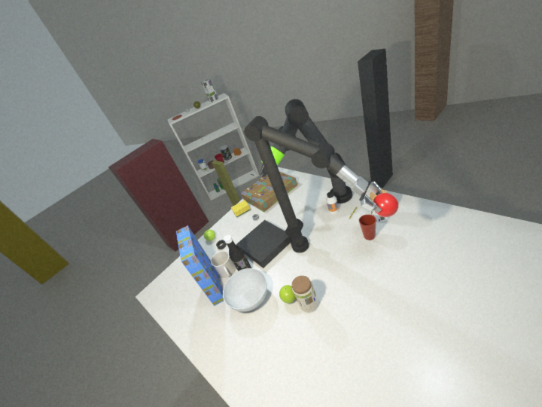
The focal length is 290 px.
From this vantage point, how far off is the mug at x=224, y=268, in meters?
1.234 meters.
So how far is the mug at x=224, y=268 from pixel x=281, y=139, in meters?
0.621 meters.
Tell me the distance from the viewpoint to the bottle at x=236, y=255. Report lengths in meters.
1.168 meters.
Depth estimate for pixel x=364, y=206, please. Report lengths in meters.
0.888 meters.
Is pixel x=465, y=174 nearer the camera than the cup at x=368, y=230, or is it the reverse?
The cup at x=368, y=230.
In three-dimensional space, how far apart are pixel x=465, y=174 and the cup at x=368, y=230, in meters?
1.672 meters.
